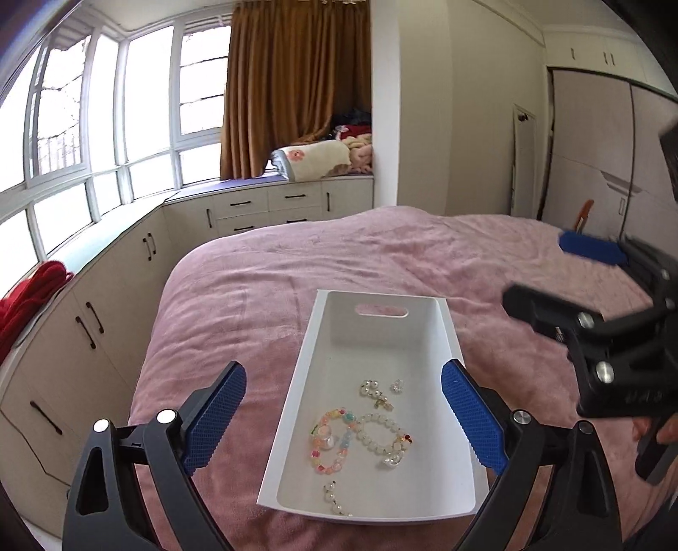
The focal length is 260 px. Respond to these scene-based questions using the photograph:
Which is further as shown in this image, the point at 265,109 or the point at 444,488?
the point at 265,109

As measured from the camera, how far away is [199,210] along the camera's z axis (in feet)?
4.697

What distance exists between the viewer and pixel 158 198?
148.6 cm

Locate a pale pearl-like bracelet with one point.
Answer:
(383, 437)

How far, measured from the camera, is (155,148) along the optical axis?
61.20 inches

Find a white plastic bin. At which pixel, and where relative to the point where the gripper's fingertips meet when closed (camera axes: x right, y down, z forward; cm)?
(373, 407), offset (4.2, 11.9, 19.2)

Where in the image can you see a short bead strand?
[332,498]

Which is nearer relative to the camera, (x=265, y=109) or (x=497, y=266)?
(x=497, y=266)

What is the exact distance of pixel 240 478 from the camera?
0.735 feet

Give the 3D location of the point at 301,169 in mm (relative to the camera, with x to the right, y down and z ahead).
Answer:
(-245, -759, 1467)

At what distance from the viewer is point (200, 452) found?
0.216 feet

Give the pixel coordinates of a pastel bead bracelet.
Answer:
[332, 441]

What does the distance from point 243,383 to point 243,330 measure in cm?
34.6

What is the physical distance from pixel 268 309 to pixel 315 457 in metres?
0.292

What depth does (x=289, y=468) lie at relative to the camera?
0.182 meters

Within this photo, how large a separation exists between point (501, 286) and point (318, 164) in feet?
4.494

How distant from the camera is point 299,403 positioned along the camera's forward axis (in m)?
0.223

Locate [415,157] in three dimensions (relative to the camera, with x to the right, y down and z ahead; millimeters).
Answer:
(431, -786, 1334)

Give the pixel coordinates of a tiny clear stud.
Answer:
(397, 386)

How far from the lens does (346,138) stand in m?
1.620

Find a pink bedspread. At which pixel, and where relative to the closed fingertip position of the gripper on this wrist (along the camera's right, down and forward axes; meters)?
[254, 305], offset (-0.168, -0.009, 0.352)

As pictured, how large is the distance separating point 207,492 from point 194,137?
233.0cm

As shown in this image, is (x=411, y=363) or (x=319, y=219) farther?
(x=319, y=219)
